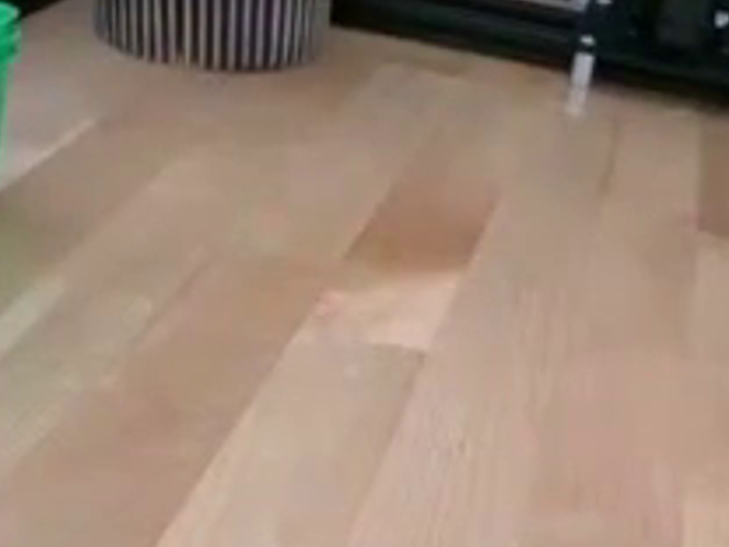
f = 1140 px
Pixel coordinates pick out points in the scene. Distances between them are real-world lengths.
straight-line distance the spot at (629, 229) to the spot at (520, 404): 18.2 cm
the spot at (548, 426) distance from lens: 38.6 cm
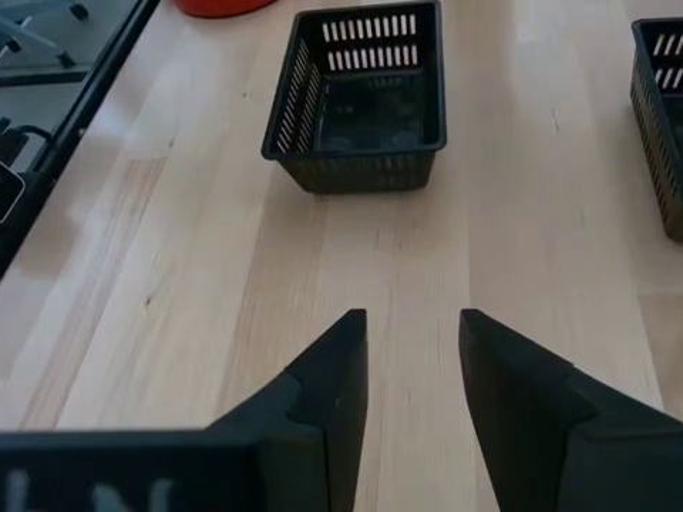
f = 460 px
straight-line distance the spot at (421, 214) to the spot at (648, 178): 14.6 cm
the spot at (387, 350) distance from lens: 25.4 cm
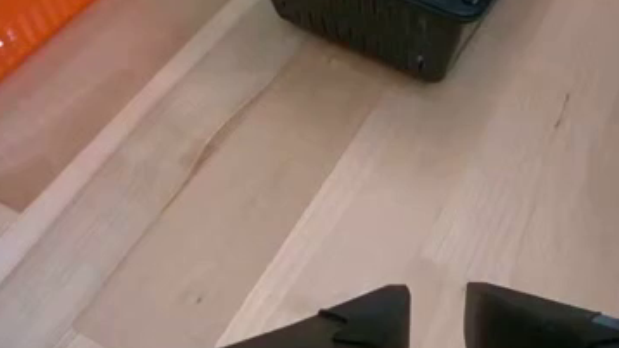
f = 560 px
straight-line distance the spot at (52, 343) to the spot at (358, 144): 14.0 cm
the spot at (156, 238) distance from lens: 22.5 cm
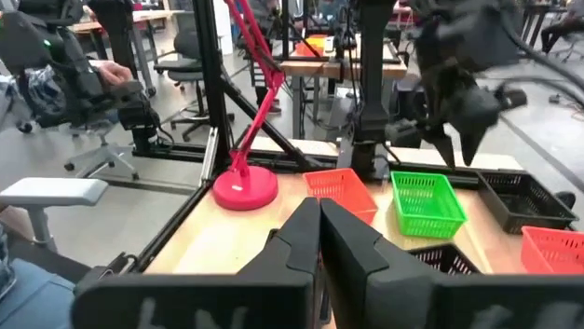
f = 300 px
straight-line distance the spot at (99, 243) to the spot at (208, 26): 148.5 cm
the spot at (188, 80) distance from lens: 253.1 cm
